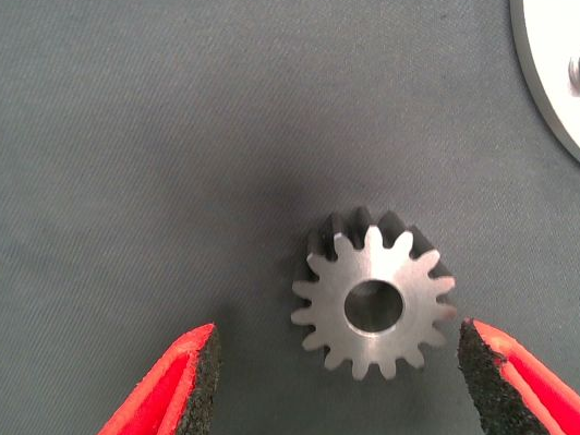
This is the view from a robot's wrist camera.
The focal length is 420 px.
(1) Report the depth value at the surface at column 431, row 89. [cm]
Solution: 11.2 cm
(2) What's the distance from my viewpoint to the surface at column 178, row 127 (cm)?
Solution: 11.9 cm
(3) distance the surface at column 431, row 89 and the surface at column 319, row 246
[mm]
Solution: 51 mm
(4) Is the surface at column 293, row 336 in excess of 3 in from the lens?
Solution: yes
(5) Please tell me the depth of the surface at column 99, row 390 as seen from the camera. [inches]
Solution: 5.7 in
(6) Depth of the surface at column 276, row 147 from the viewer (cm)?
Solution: 11.8 cm
